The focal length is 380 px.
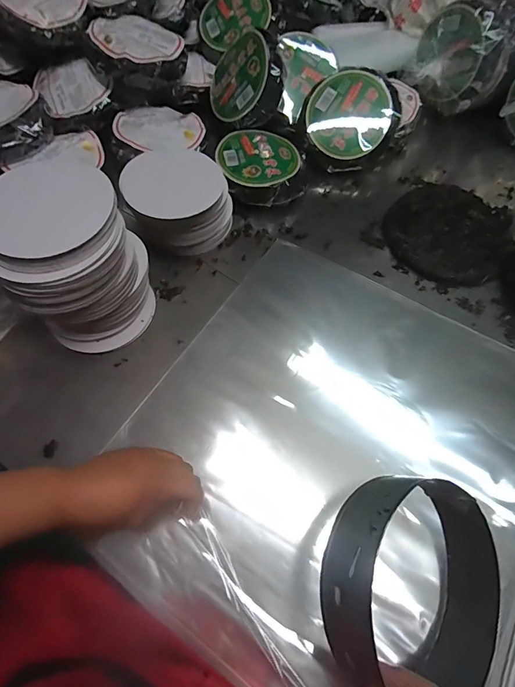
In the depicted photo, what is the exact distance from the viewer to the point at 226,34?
0.717m

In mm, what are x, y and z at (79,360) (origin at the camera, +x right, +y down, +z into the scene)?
(-232, 22, 488)

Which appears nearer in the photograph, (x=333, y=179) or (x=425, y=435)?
(x=425, y=435)

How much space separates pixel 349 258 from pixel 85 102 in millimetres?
498

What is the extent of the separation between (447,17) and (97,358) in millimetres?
816

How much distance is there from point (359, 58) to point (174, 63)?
1.240 feet

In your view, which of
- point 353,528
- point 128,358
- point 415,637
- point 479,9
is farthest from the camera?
point 479,9

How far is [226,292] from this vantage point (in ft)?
1.798

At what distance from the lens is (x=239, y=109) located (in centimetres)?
64.3

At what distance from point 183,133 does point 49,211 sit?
0.257 metres

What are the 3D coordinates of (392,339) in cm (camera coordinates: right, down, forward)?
(18.6, -0.6, 52.0)

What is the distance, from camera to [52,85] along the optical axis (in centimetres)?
62.3

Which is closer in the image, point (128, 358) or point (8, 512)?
point (8, 512)

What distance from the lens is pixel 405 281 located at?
1.851 feet

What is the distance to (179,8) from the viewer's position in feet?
2.412

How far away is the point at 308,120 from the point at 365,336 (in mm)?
392

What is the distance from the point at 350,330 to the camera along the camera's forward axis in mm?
530

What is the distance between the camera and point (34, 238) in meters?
0.493

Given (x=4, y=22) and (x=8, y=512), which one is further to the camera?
(x=4, y=22)

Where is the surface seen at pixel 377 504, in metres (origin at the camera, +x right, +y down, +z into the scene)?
(0.096, 0.129, 0.301)

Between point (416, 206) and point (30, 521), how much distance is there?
0.660m

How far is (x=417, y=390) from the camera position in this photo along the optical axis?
19.12 inches

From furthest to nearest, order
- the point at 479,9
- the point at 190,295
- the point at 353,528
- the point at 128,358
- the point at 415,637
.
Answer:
the point at 479,9, the point at 190,295, the point at 128,358, the point at 415,637, the point at 353,528
